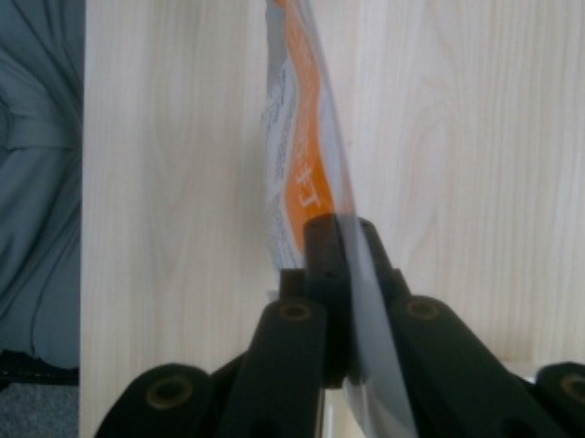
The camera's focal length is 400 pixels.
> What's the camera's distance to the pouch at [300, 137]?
126 mm, roughly.
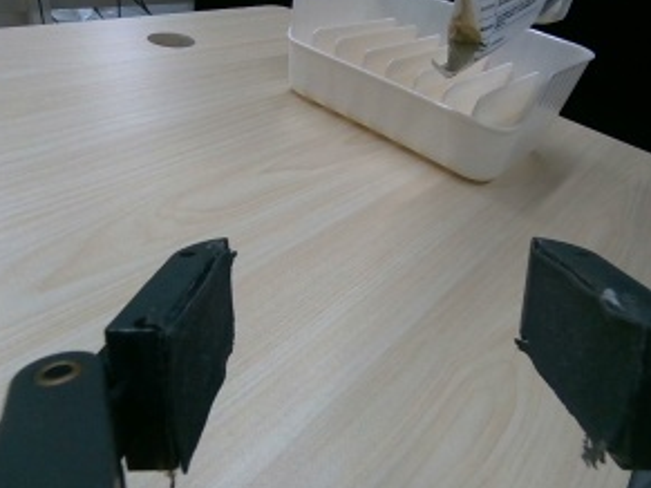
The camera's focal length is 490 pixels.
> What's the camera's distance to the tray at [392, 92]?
374 mm, roughly.
